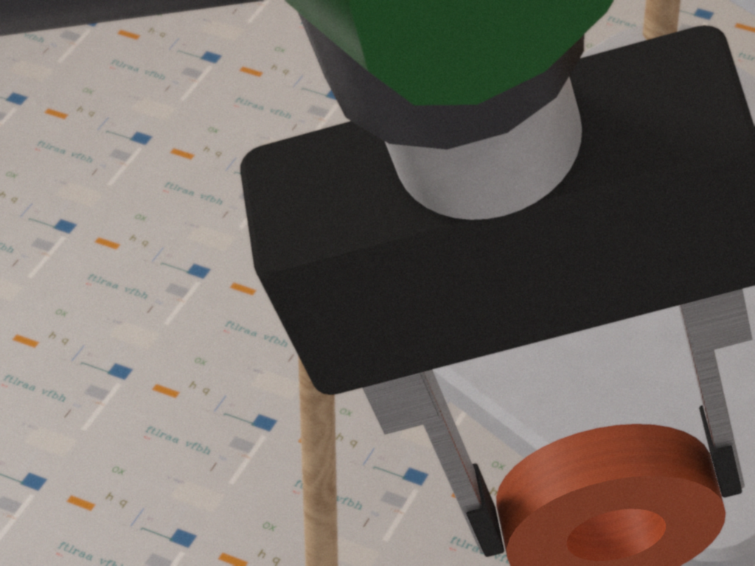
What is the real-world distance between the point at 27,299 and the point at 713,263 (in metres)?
1.784

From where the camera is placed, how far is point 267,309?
2.306 metres

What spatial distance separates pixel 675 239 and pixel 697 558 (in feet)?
3.066

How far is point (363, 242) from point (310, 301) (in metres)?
0.023

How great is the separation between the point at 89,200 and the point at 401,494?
1.729ft

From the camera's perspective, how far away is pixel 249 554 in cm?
207.4

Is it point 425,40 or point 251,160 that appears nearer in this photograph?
point 425,40

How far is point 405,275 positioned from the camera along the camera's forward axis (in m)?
0.573

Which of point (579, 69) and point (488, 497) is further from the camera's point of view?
point (488, 497)

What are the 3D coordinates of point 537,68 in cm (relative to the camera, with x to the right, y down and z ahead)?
(3.4, -4.5, 48.5)

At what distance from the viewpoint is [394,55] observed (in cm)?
45.4

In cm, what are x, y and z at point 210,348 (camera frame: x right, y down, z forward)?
(-16.5, 6.5, 226.6)

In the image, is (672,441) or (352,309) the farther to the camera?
(672,441)

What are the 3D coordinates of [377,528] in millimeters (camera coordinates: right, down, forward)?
(0, 225, 2097)

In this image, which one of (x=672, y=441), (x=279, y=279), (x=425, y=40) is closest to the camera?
(x=425, y=40)

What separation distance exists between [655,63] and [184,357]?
1.708m

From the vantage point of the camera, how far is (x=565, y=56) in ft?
1.700

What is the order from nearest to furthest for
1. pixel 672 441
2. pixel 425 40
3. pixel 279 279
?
pixel 425 40
pixel 279 279
pixel 672 441

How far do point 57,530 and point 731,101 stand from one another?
1.602 m

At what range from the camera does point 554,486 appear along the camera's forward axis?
702 mm

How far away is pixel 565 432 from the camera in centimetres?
155.7

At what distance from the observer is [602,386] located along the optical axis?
1589 mm

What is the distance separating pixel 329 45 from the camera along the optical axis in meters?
0.505
